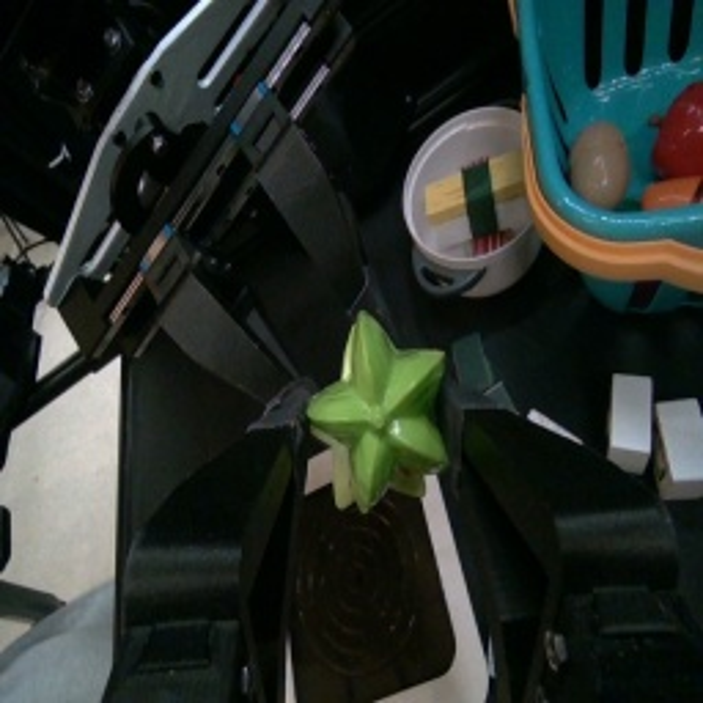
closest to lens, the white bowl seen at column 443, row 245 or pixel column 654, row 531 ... pixel column 654, row 531
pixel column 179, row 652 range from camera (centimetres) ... 6.9
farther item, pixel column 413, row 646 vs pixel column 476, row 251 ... pixel column 476, row 251
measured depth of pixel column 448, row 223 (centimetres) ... 32.1
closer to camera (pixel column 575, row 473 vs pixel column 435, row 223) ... pixel column 575, row 473
